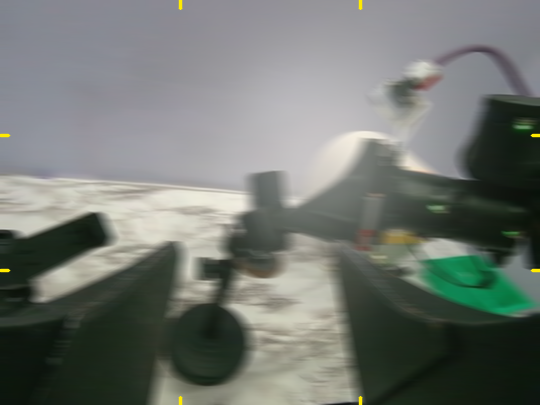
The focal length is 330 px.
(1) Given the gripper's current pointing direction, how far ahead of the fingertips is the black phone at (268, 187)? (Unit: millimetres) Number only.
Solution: 318
